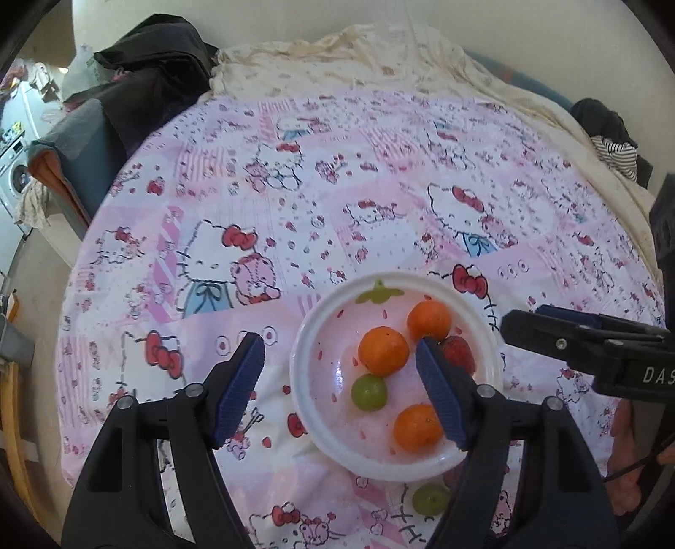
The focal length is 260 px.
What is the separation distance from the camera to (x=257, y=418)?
0.611 feet

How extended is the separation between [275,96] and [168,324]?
2.325 feet

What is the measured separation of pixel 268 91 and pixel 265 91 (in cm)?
1.6

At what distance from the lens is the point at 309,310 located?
23.8 centimetres

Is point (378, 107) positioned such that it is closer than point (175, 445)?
No

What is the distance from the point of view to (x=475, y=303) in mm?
258

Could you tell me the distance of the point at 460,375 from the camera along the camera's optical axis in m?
0.082

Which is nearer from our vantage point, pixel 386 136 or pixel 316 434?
pixel 316 434

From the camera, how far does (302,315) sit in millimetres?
235

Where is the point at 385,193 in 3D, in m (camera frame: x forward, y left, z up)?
(0.353, -0.065, 0.110)

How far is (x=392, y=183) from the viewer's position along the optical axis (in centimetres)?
36.6

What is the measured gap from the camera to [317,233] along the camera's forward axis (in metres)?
0.299

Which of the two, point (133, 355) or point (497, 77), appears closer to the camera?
point (133, 355)

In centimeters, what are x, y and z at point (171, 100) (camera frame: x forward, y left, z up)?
(60.6, 57.7, 58.4)

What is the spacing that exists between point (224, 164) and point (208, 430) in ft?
1.287

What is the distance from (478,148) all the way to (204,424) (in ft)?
2.008

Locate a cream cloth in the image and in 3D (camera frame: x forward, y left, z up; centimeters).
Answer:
(337,59), at (90.4, 0.7, 97.0)

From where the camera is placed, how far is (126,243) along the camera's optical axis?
23.3cm
